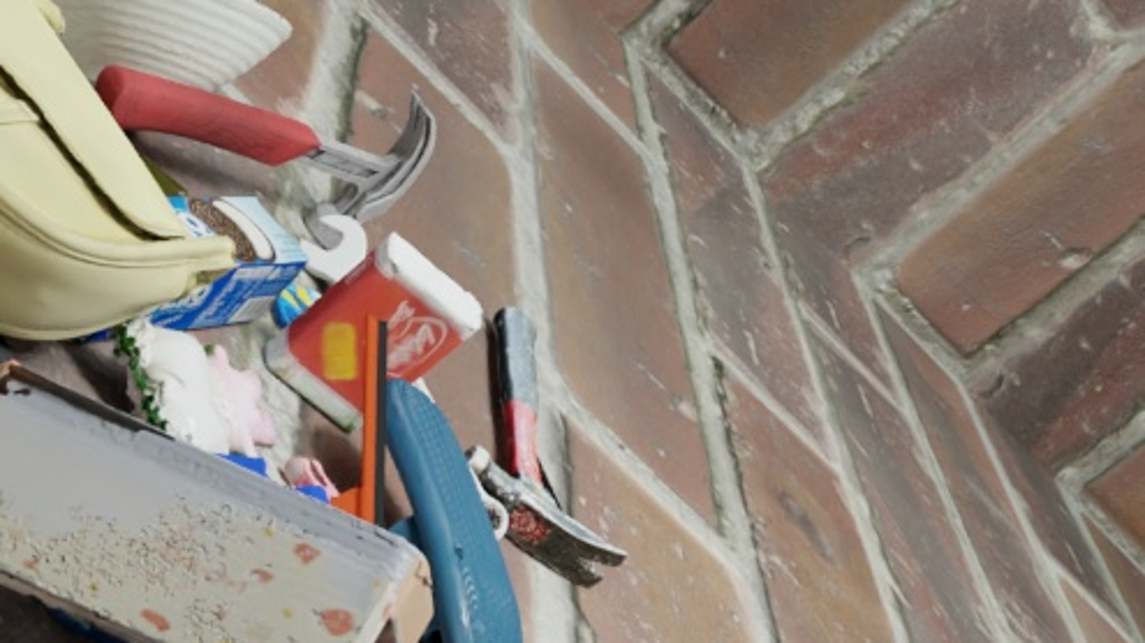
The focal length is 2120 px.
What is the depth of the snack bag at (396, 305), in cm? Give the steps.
Edge pixels: (304, 400), (446, 273)
Physical size: about 11.5 cm
Apparent size = sqrt((446 - 304)^2 + (400 - 273)^2) = 191 px
Distance = focal length * physical size / apparent size = 2120 * 11.5 / 191 = 127.6 cm
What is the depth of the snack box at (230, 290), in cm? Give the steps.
Edge pixels: (143, 319), (307, 253)
Physical size: about 10.0 cm
Apparent size = sqrt((307 - 143)^2 + (319 - 253)^2) = 177 px
Distance = focal length * physical size / apparent size = 2120 * 10.0 / 177 = 119.8 cm
